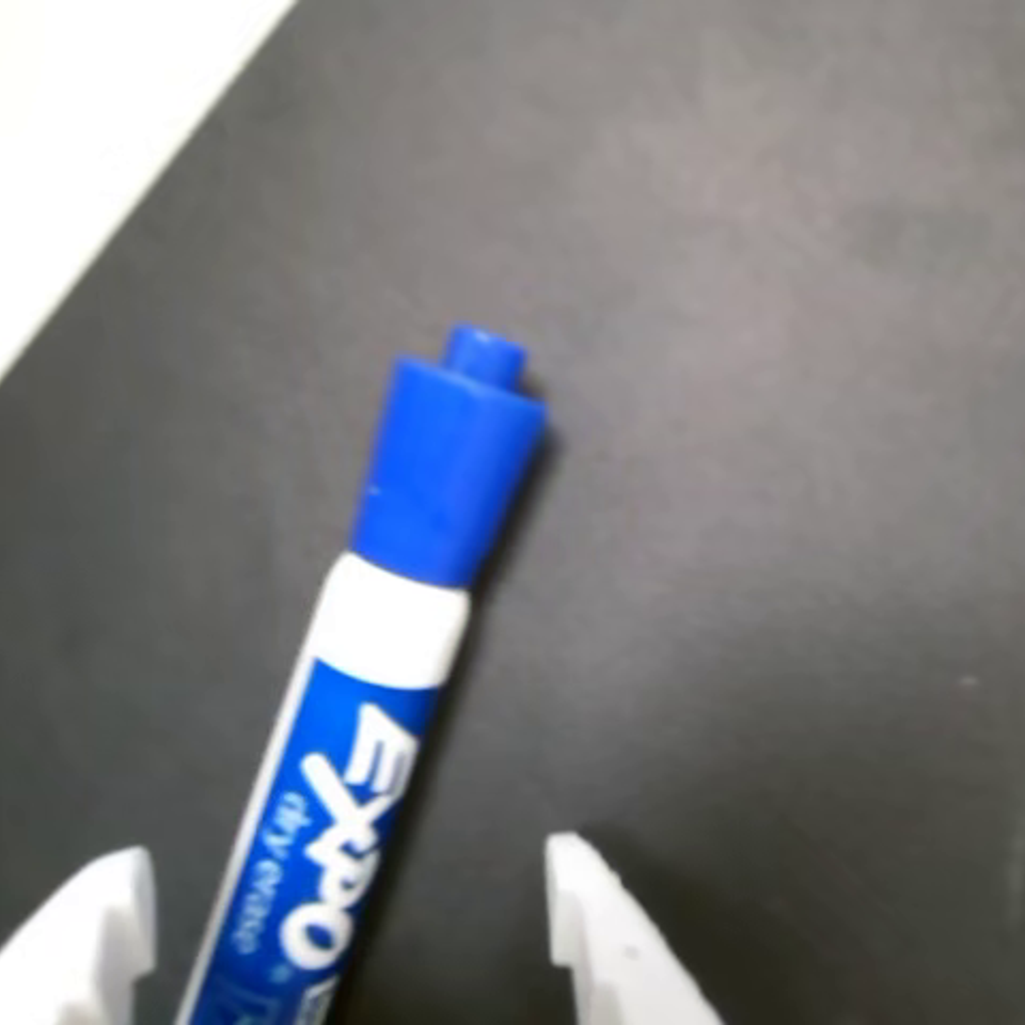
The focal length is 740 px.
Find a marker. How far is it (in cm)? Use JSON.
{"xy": [460, 432], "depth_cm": 7.5}
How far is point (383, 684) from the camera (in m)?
0.080
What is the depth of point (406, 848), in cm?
9.8
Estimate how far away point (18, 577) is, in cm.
11.7
